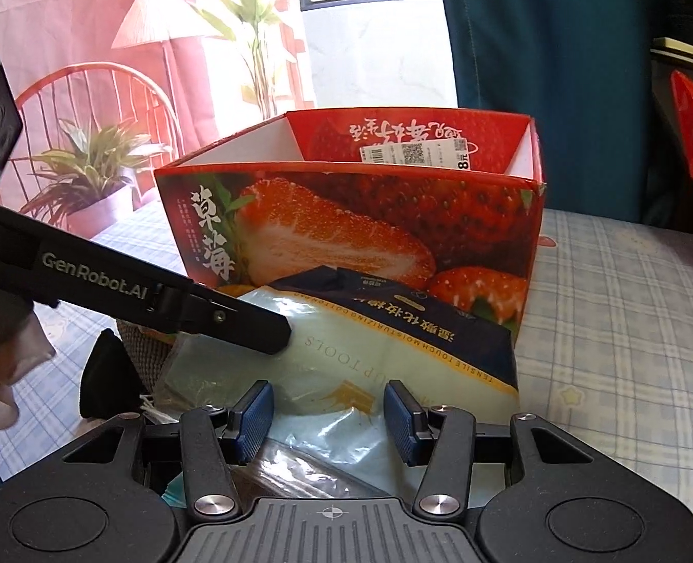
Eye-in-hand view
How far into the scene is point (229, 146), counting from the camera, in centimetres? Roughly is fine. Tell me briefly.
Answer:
The distance between the lens and point (229, 146) is 38 cm.
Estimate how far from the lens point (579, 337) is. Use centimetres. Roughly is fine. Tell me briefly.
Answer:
Point (579, 337) has a depth from the camera of 26 cm.
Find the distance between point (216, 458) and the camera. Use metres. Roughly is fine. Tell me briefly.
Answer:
From the lens, point (216, 458) is about 0.07 m away.
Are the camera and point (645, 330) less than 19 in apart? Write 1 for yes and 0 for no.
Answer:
1
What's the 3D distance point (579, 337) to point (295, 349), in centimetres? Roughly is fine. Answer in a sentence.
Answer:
Taking depth into account, point (579, 337) and point (295, 349) are 22 cm apart.
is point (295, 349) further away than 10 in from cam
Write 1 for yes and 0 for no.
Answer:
0
